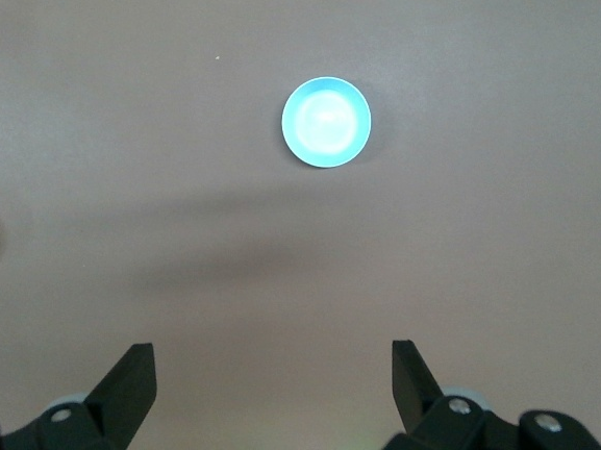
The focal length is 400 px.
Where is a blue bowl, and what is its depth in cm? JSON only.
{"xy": [326, 121], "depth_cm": 58.3}
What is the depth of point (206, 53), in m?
0.578
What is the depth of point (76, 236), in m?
0.634
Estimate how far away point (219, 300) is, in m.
0.643
